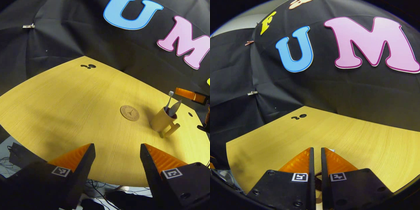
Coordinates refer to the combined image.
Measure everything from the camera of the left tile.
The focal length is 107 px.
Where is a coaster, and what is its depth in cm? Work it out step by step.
Position in the image: (129, 113)
Opposite edges: (120, 107), (138, 118)
Span in the image = √((138 - 120)² + (118 - 107)²) = 21 px
Actual span ≈ 9.2 cm
Depth = focal length · actual span / span in the image = 107 · 9.2 / 21 = 46.9 cm
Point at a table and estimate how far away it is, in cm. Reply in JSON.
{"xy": [56, 109], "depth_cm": 29.5}
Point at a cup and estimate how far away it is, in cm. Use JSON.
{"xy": [161, 121], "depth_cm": 40.0}
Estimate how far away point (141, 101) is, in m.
0.57
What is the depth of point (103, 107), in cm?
40.4
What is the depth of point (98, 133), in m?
0.30
